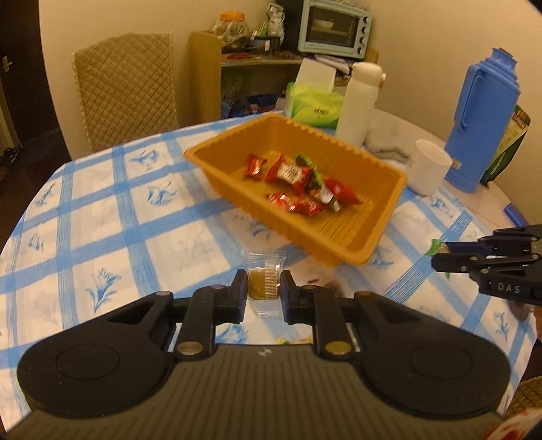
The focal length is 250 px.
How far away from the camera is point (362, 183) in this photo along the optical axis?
402mm

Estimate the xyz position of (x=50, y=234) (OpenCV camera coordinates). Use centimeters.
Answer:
(-33.8, 3.3, 29.2)

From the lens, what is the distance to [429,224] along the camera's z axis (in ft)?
1.242

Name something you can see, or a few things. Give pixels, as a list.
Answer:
- clear-wrapped snack (263, 287)

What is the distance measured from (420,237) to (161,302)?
399 millimetres

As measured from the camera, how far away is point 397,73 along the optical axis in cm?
106.2

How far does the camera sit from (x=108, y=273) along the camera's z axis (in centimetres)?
26.8

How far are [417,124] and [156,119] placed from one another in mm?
1289

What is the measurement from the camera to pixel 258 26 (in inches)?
43.31

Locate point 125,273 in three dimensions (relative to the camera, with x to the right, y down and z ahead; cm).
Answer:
(-17.2, 7.4, 27.2)

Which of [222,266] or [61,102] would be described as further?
[61,102]

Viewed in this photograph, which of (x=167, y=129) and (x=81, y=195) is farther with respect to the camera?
(x=167, y=129)

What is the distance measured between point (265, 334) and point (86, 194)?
14.52 inches

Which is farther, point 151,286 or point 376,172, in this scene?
point 376,172

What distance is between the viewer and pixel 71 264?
26.6 cm

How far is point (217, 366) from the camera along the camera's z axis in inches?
2.08

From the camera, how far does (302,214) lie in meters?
0.367

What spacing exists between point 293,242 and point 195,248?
126 mm
